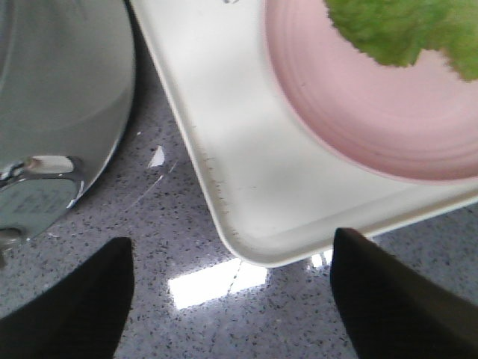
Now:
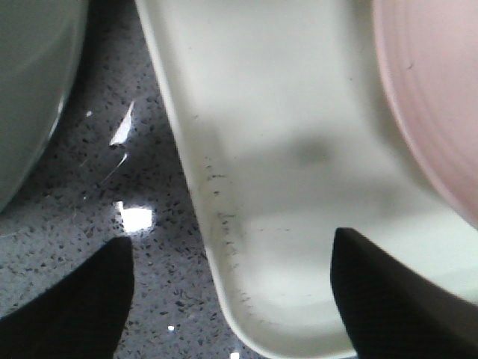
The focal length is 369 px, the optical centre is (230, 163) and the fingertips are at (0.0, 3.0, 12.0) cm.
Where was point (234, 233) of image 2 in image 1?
[224, 192]
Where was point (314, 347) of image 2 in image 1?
[280, 259]
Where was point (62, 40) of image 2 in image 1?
[120, 98]
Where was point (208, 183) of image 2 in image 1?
[204, 163]
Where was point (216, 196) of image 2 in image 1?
[211, 170]
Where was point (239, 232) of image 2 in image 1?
[227, 192]
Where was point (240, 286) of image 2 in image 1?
[230, 225]
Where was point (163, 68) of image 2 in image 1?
[176, 108]
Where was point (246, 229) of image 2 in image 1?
[231, 190]
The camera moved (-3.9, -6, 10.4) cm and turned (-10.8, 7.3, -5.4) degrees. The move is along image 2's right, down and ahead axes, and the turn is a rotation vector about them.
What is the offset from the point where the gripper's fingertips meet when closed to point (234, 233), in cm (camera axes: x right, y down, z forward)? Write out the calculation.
Same point in image 1: (224, 192)
Lens distortion: small
Corrected for the turn = (224, 192) rotated by (10.8, -7.3, 5.4) degrees = (177, 119)
Parallax in y = 119 - 233 = -114 px
Pixels from centre = 119 - 163 = -44 px
Depth = (focal length * move down - pixels from centre * move ahead) / parallax = (369 * (-6) - (-44) * 10.4) / (-114) = (-2214 - (-457.6)) / (-114) = -1756.4 / (-114) = 15.4 cm
Right of the camera = (x - centre x) * depth / focal length = (234 - 230) * 15.4 / 369 = 0.2 cm
Down from the camera = (y - centre y) * depth / focal length = (233 - 163) * 15.4 / 369 = 2.9 cm
From the fingertips = (right, down, depth) - fingertips = (0.2, 2.9, 15.4) - (0.0, 3.0, 12.0) = (0.2, -0.1, 3.4) cm
Would the fingertips close on that exact spot? no
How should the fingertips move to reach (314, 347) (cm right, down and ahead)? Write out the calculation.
Same point in image 1: (280, 259)
Lens distortion: small
Corrected for the turn = (280, 259) rotated by (10.8, -7.3, 5.4) degrees = (226, 189)
Parallax in y = 189 - 347 = -158 px
Pixels from centre = 189 - 163 = 26 px
Depth = (focal length * move down - pixels from centre * move ahead) / parallax = (369 * (-6) - 26 * 10.4) / (-158) = (-2214 - 270.4) / (-158) = -2484.4 / (-158) = 15.7 cm
Right of the camera = (x - centre x) * depth / focal length = (314 - 230) * 15.7 / 369 = 3.6 cm
Down from the camera = (y - centre y) * depth / focal length = (347 - 163) * 15.7 / 369 = 7.8 cm
From the fingertips = (right, down, depth) - fingertips = (3.6, 7.8, 15.7) - (0.0, 3.0, 12.0) = (3.6, 4.8, 3.7) cm
Would the fingertips close on that exact spot? no
